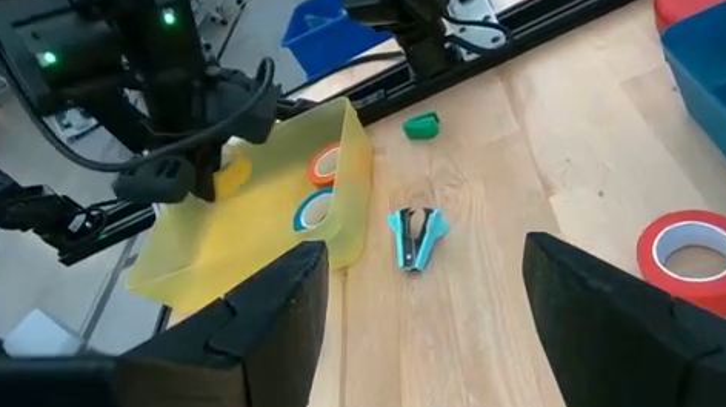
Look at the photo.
Find the distance between the teal staple remover located at x=412, y=235 and the camera. -> 443 millimeters
